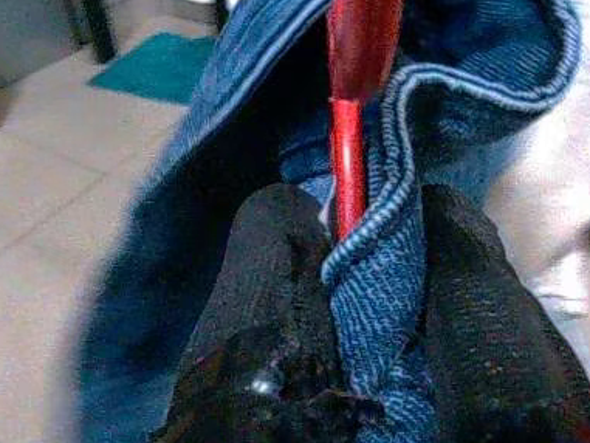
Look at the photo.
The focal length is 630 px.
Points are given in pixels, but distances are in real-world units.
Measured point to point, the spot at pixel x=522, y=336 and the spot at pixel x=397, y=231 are 0.7 in apart.
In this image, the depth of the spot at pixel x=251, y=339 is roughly 2.5 in.
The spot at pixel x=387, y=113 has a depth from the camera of 2.9 in.
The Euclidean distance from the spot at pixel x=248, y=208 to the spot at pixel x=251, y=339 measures 1.0 in.
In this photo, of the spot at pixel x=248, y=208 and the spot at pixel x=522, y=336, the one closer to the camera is the spot at pixel x=522, y=336.
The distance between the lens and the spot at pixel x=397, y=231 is 2.8 in.
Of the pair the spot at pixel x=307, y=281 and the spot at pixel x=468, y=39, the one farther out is the spot at pixel x=468, y=39.
